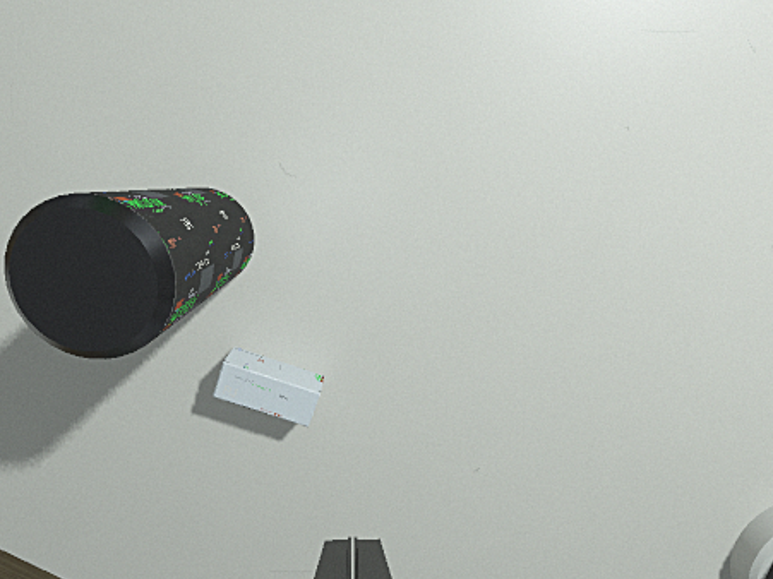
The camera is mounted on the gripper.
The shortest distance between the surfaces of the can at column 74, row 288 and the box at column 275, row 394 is 4 cm.
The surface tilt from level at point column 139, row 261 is 0 degrees.
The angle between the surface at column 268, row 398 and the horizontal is 0 degrees.
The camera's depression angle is 78 degrees.
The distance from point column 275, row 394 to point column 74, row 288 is 14 cm.
